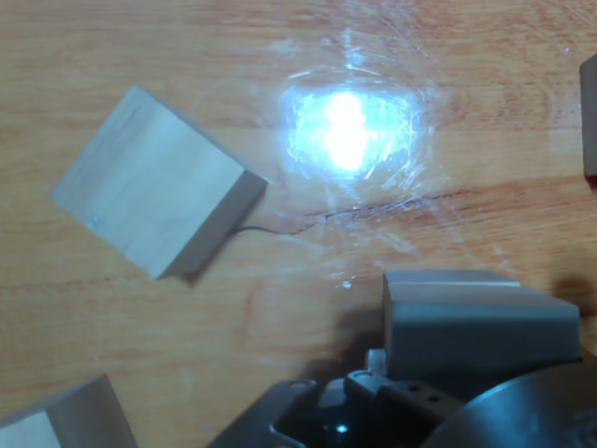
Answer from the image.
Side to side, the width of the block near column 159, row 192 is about 7.3 centimeters.
